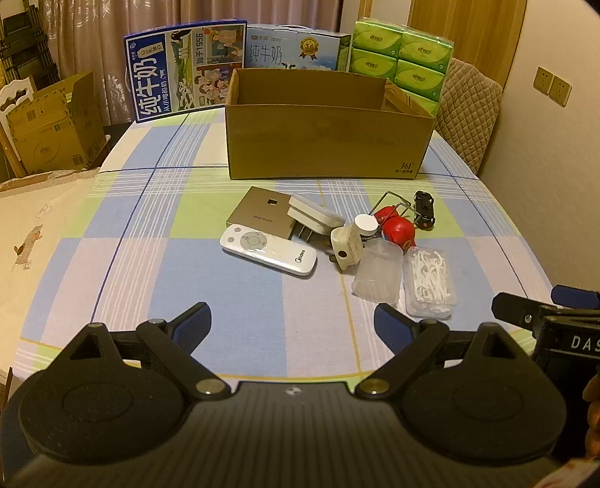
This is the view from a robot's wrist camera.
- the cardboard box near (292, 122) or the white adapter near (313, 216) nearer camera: the white adapter
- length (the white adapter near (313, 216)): 6 cm
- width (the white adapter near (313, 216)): 3 cm
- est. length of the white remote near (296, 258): 12 cm
